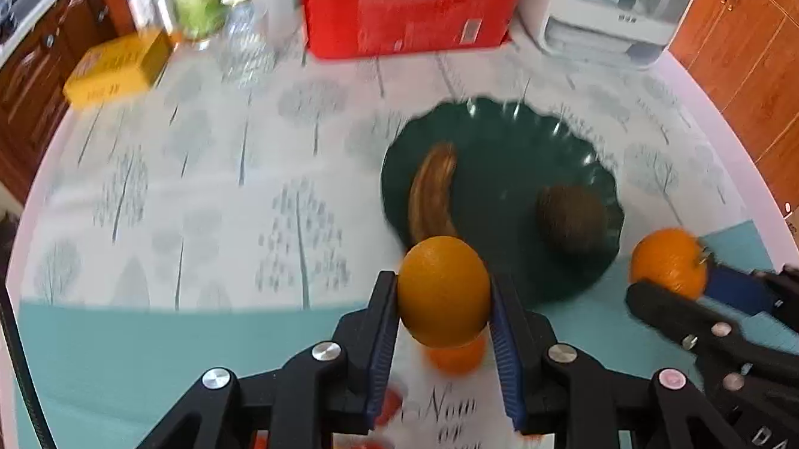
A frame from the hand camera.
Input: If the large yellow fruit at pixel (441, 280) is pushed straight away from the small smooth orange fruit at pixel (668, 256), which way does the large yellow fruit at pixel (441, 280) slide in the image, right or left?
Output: left
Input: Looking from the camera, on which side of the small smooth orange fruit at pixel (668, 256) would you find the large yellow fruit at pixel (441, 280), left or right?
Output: left
